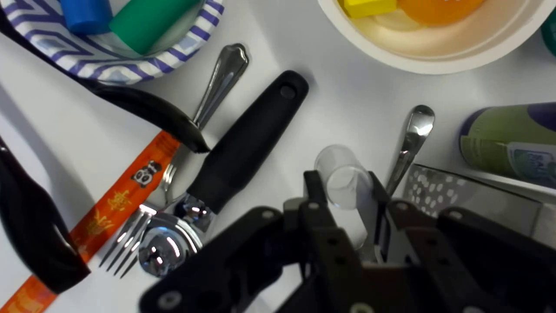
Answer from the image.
What distance separates the surface at <167, 258> from the camera? Answer in a sentence. From where the picture was taken, the surface at <167, 258> is about 22.7cm away.
What depth does the camera see the surface at <135, 128> at? Answer in a sentence. The camera is separated from the surface at <135, 128> by 24.4cm.
Between the surface at <206, 110> and the surface at <200, 44>, which is further from where the shot was taken? Answer in a sentence. Comparing how far the surface at <200, 44> and the surface at <206, 110> are from the camera, the farther is the surface at <206, 110>.
Where along the depth axis is the surface at <58, 159>, counting from the camera? Answer in a sentence. The surface at <58, 159> appears at a camera distance of 24.5cm.
Checking: how far is the surface at <135, 128> from the surface at <58, 159>? Answer in a sentence. distance from the surface at <135, 128> to the surface at <58, 159> is roughly 6.4cm
